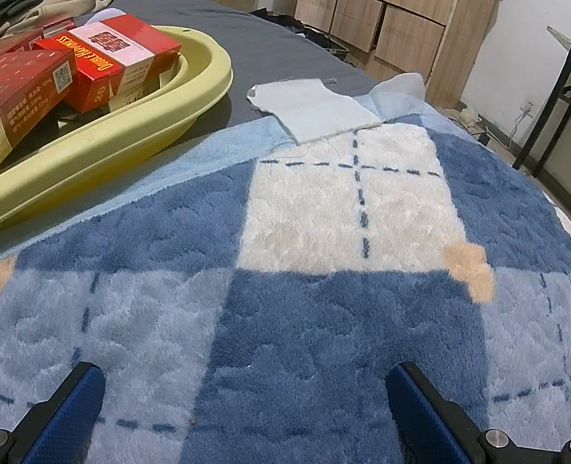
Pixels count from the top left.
Query: Between the basin at <75, 167> and the white cloth at <314, 111>, how much farther out is the latter?
Result: The white cloth at <314, 111> sits deeper in the scene than the basin at <75, 167>, by 82 millimetres.
Query: Relative to the camera, is pixel <336, 134> nearer than pixel <114, 202>?
Result: Nope.
Query: whats closer to the camera the red-and-white carton at <114, 55> or the blue plaid fleece blanket at <297, 278>
Result: Looking at the red-and-white carton at <114, 55> and the blue plaid fleece blanket at <297, 278>, what sits nearer the lens is the blue plaid fleece blanket.
Query: For this image, is the camera closer to pixel <157, 403> or not, when compared with pixel <217, 295>?
Result: Yep.
